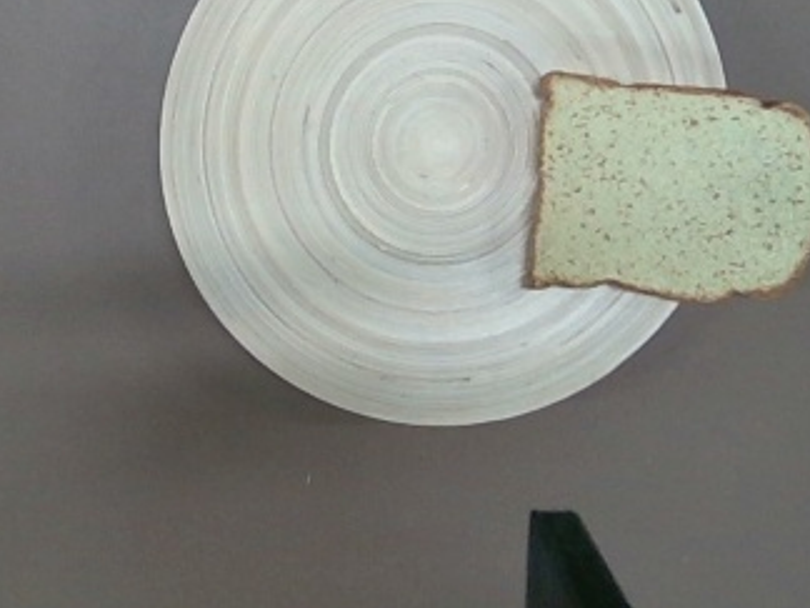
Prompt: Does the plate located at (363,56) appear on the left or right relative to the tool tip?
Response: Confirmed: right.

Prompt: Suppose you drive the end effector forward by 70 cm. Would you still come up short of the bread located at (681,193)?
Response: no

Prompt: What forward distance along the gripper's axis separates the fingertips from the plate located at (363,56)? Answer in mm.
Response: The plate located at (363,56) is 369 mm ahead.

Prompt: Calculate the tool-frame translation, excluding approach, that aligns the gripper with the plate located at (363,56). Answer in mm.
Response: It's 40 mm right and 87 mm up in the gripper's frame.

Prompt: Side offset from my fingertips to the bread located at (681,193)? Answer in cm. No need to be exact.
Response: Best guess: 20 cm right.

